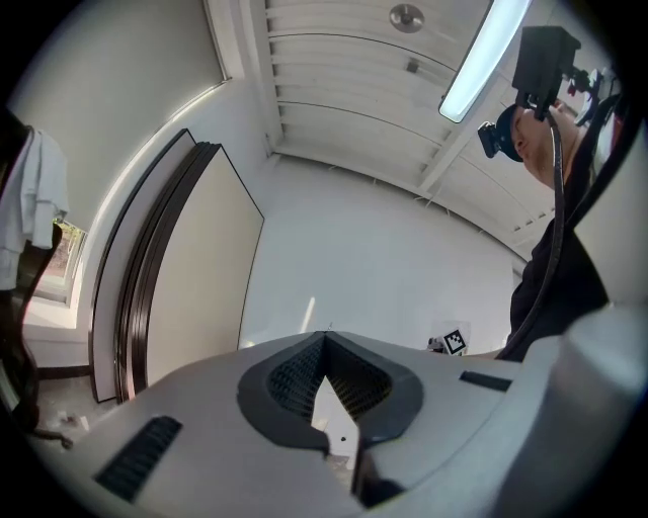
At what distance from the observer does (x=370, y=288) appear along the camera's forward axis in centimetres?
142.2

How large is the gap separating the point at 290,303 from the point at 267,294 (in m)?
0.222

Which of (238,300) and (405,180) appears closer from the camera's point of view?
(238,300)

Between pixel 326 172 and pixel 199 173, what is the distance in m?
1.539

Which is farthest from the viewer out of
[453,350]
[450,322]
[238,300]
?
[450,322]

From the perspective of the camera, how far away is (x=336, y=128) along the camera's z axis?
1.428 m

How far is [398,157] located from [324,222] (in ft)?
3.916

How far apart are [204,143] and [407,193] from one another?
7.257 ft

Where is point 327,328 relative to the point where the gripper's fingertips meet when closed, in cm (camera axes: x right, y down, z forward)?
(1.7, 56.6, 118.3)

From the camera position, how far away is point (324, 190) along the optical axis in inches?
68.13

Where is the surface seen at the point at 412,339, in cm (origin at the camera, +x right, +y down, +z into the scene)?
(86.8, 79.8, 128.9)

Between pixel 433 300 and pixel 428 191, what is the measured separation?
1.299 meters

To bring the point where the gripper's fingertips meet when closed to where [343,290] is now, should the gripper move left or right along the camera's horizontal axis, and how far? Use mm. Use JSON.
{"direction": "right", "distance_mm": 169}

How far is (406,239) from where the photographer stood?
1.608 m

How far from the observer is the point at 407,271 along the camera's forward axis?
149.7cm

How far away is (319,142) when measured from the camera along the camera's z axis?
1655mm

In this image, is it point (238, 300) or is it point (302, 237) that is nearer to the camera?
point (238, 300)

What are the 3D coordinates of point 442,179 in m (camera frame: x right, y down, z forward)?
(1.478, -0.998, 1.504)

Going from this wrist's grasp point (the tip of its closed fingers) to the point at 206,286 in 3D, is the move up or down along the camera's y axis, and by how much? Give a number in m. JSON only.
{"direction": "down", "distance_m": 0.119}

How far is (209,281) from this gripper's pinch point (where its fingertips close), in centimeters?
103.1

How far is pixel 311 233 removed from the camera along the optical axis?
5.107 ft

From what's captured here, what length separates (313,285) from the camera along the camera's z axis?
1.402m

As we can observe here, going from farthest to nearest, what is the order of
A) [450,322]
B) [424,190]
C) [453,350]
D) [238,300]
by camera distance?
[424,190] → [450,322] → [238,300] → [453,350]

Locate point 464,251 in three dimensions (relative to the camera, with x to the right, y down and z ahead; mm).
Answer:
(1867, -102, 1629)

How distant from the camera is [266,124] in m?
1.383

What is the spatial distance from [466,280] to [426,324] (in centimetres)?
84.7

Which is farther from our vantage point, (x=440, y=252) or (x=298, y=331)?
(x=440, y=252)
